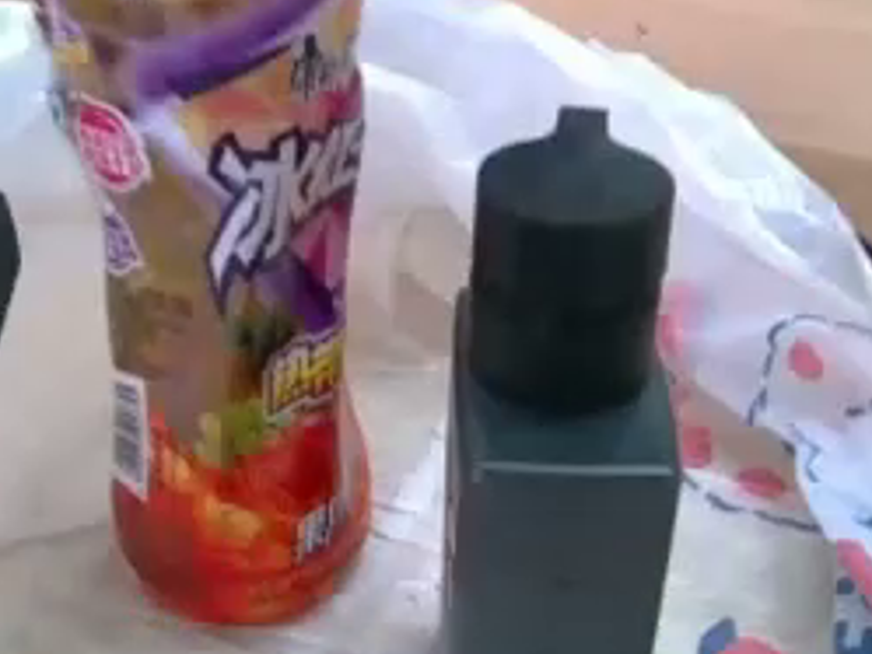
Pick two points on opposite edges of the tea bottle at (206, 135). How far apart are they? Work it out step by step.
Actual span ≈ 5.8 cm
Edges: (68, 137), (362, 133)
Apparent span = √((362 − 68)² + (137 − 133)²) = 294 px
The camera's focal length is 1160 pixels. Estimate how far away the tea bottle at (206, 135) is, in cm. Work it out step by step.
Distance from the camera = focal length × actual span ÷ apparent span = 1160 × 5.8 ÷ 294 = 22.9 cm
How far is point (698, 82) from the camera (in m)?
0.522
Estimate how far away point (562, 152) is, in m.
0.191
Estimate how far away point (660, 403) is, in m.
0.193
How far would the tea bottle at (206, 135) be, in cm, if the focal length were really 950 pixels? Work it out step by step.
Distance from the camera = focal length × actual span ÷ apparent span = 950 × 5.8 ÷ 294 = 18.7 cm
